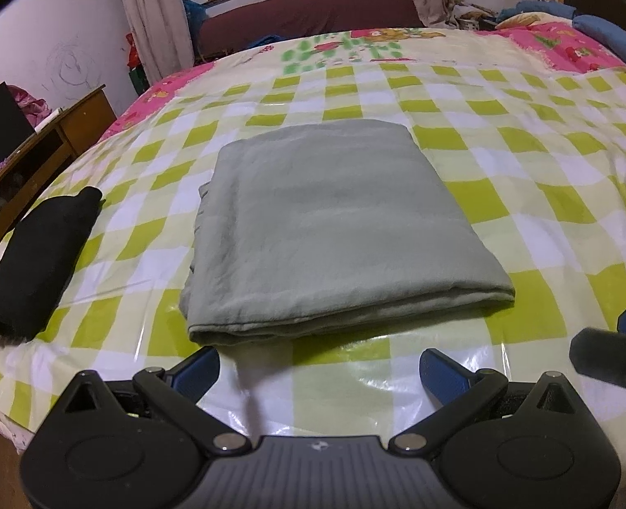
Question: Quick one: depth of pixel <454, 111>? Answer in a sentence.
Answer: Measured from the camera, pixel <454, 111> is 35.6 cm away.

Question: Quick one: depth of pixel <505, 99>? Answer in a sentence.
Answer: Measured from the camera, pixel <505, 99> is 37.6 cm away.

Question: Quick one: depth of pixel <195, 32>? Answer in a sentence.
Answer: Measured from the camera, pixel <195, 32> is 173.0 cm away.

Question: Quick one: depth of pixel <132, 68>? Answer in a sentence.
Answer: Measured from the camera, pixel <132, 68> is 179.7 cm away.

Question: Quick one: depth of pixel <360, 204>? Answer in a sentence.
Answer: Measured from the camera, pixel <360, 204> is 20.4 cm away.

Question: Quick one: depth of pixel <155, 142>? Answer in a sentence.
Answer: Measured from the camera, pixel <155, 142> is 46.5 cm away.

